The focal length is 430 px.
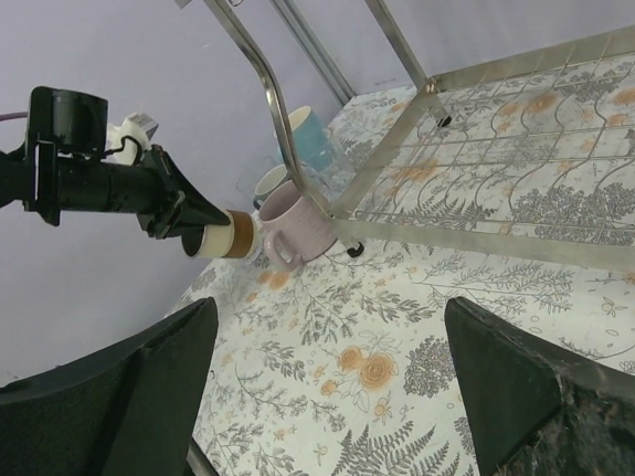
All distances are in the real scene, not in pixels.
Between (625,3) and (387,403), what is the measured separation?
0.581 meters

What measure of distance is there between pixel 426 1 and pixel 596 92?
1.108 ft

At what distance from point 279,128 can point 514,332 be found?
43.1cm

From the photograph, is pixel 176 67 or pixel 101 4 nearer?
pixel 101 4

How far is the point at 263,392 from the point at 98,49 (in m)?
0.628

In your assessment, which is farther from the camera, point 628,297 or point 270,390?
point 270,390

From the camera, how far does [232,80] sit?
0.876 metres

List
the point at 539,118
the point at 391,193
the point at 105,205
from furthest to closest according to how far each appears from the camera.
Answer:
1. the point at 391,193
2. the point at 539,118
3. the point at 105,205

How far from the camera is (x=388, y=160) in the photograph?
596 millimetres

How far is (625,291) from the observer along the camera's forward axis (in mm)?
332

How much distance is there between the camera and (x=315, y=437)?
16.41 inches

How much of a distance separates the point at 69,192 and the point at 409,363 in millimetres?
378

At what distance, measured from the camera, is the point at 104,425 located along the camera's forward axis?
77mm

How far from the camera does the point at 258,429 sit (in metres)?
0.470

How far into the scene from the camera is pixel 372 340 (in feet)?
1.503

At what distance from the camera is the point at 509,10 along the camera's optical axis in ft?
2.102

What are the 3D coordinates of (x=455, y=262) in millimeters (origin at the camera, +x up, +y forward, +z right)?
(-26, 462, 150)

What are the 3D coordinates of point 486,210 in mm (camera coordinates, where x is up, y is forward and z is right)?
(31, 487, 193)

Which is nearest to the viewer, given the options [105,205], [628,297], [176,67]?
[628,297]

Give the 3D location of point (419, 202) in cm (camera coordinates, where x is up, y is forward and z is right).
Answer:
(4.7, 57.3, 13.5)

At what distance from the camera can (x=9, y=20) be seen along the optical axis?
67.2 centimetres

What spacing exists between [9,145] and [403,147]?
2.027ft
